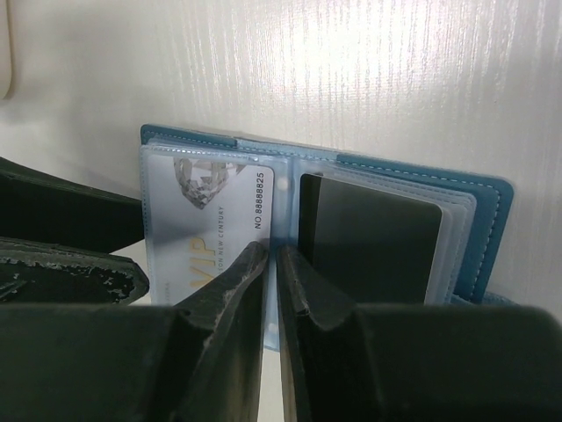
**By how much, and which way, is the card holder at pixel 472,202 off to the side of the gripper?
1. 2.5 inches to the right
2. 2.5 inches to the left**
1.

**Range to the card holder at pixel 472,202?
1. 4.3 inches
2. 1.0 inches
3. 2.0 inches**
1.

